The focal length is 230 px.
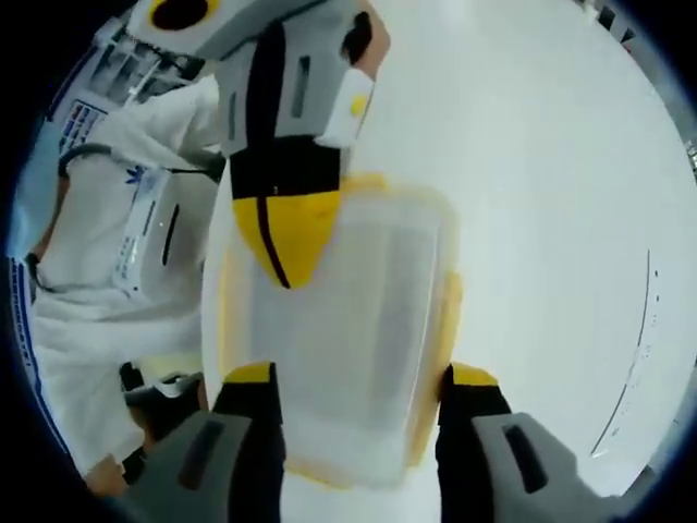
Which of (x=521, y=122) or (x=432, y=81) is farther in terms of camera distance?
(x=432, y=81)

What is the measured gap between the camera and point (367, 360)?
0.637ft

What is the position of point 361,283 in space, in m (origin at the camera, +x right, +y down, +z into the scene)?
(0.001, 0.017, 0.200)

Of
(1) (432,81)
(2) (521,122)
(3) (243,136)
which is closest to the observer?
(3) (243,136)

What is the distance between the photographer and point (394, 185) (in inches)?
7.80

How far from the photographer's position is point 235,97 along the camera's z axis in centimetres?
8.0

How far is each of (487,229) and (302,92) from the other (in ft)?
0.576

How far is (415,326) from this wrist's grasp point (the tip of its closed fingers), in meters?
0.069

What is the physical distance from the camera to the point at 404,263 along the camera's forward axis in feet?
0.631

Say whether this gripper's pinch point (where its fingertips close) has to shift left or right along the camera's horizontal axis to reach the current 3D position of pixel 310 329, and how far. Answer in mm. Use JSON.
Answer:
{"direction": "left", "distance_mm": 58}

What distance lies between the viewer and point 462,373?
0.091 metres

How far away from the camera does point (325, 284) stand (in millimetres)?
207

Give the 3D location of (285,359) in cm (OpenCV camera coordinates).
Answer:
(-7.6, 9.7, 21.3)

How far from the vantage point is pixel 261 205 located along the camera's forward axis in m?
0.097

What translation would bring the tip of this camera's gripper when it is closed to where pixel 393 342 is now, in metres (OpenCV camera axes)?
(0.018, 0.012, 0.062)

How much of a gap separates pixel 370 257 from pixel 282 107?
0.144m

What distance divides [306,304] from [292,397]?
10.7 centimetres

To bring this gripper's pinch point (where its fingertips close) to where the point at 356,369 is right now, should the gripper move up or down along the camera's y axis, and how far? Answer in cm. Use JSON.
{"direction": "down", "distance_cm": 4.2}

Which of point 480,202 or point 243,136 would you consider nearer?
point 243,136

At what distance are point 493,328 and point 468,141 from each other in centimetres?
17.8

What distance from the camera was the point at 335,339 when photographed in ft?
0.662

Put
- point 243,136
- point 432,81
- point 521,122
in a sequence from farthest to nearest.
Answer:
point 432,81 → point 521,122 → point 243,136

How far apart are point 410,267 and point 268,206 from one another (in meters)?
0.130

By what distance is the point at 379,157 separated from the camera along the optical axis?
0.666ft

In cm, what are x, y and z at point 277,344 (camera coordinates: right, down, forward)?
(-8.6, 8.3, 21.6)

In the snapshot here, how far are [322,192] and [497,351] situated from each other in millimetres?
191
